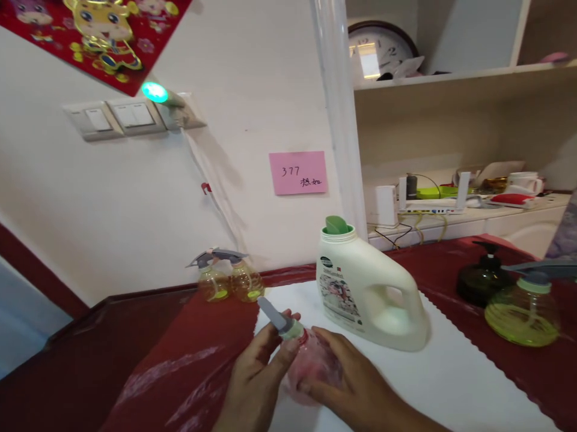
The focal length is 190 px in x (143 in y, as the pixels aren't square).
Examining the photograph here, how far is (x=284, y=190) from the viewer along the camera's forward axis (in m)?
0.507

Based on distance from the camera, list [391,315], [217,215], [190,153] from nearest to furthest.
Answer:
[391,315]
[190,153]
[217,215]

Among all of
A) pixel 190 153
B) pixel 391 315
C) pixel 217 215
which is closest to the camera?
pixel 391 315

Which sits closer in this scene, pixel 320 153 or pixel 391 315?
pixel 391 315

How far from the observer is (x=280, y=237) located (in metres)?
0.570

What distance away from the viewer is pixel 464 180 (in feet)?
1.782

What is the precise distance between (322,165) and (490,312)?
0.502 metres

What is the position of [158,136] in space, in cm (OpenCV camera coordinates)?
(-28.8, -23.6, 45.8)

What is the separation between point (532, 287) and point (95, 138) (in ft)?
2.869

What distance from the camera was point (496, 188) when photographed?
77.9 centimetres

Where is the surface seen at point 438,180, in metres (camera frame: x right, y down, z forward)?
(0.776, -0.247, 0.900)

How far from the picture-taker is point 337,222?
298mm

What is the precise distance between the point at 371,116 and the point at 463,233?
65.4 centimetres

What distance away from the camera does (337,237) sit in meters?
0.289

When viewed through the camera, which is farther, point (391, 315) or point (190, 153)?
point (190, 153)

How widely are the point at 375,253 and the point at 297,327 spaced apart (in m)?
0.171

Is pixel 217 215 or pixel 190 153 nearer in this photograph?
pixel 190 153

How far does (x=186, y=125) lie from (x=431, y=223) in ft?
2.512

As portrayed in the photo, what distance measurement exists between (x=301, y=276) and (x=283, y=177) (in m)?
0.372

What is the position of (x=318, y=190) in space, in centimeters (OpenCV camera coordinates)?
(8.3, -9.1, 50.4)

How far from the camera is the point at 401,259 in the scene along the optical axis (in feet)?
1.809

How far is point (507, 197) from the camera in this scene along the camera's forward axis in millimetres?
600

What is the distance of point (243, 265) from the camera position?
1.572ft
